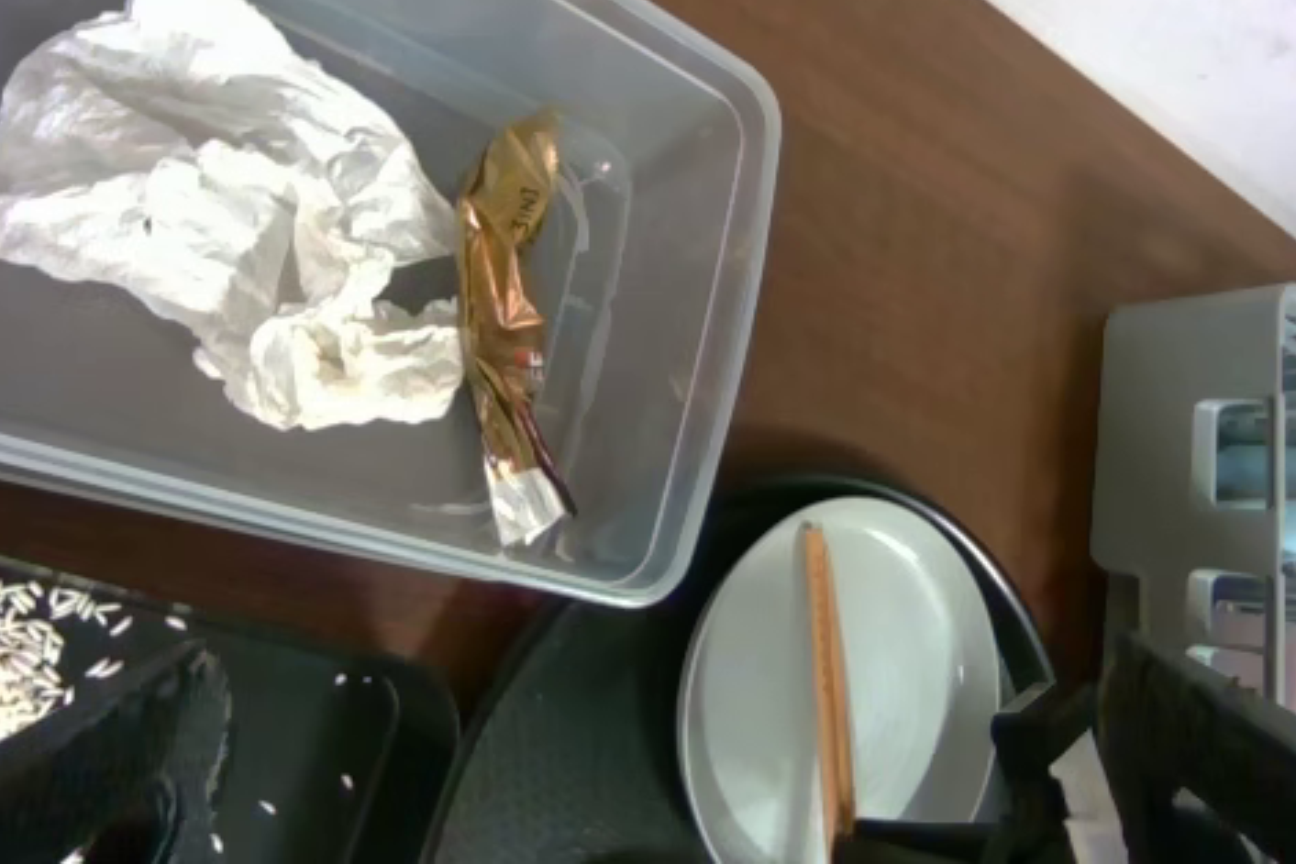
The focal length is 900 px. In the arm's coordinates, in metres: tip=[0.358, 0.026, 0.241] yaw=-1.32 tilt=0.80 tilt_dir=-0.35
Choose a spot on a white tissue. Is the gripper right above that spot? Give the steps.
White tissue: at (193, 163)
Where the gripper would land: (303, 573)
Gap right in the picture ≈ -0.047 m
Gap up in the picture ≈ 0.122 m
Picture right, in the arm's axes = (cos(yaw), sin(yaw)) = (cos(-1.32), sin(-1.32)) = (0.248, -0.969)
Picture up, in the arm's axes = (-sin(yaw), cos(yaw)) = (0.969, 0.248)
Move = gap right × picture right + gap up × picture up = -0.047 × (0.248, -0.969) + 0.122 × (0.969, 0.248) = (0.107, 0.076) m
Target = tip + move = (0.358, 0.026) + (0.107, 0.076) = (0.465, 0.102) m
Length of the move = √(0.107² + 0.076²) = 0.131 m
Lined up (within 0.02 m)? 0.131 ≥ 0.02, so no
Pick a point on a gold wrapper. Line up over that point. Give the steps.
Gold wrapper: at (507, 193)
Where the gripper would land: (303, 573)
Gap right in the picture ≈ 0.056 m
Gap up in the picture ≈ 0.136 m
Picture right, in the arm's axes = (cos(yaw), sin(yaw)) = (cos(-1.32), sin(-1.32)) = (0.248, -0.969)
Picture up, in the arm's axes = (-sin(yaw), cos(yaw)) = (0.969, 0.248)
Move = gap right × picture right + gap up × picture up = 0.056 × (0.248, -0.969) + 0.136 × (0.969, 0.248) = (0.146, -0.021) m
Target = tip + move = (0.358, 0.026) + (0.146, -0.021) = (0.504, 0.005) m
Length of the move = √(0.146² + (-0.021)²) = 0.148 m
Lined up before the move (within 0.02 m)? 0.148 ≥ 0.02, so no
